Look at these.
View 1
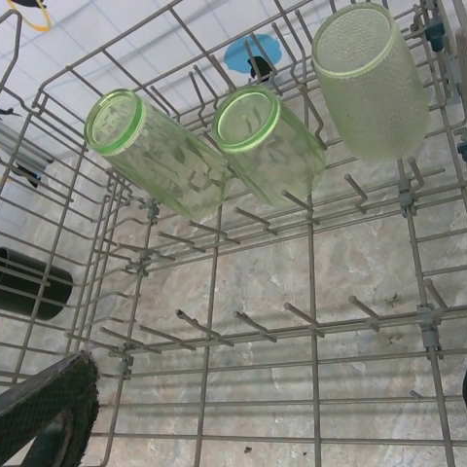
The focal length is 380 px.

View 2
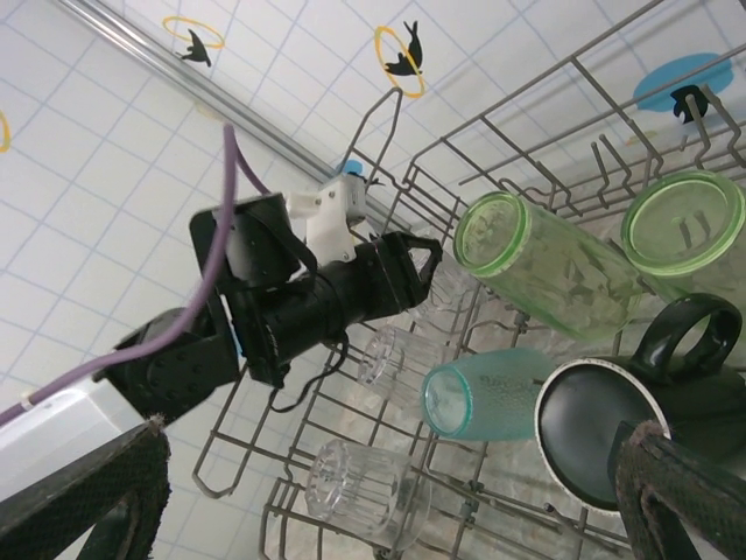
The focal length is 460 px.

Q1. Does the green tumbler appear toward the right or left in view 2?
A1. right

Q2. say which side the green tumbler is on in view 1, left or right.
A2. left

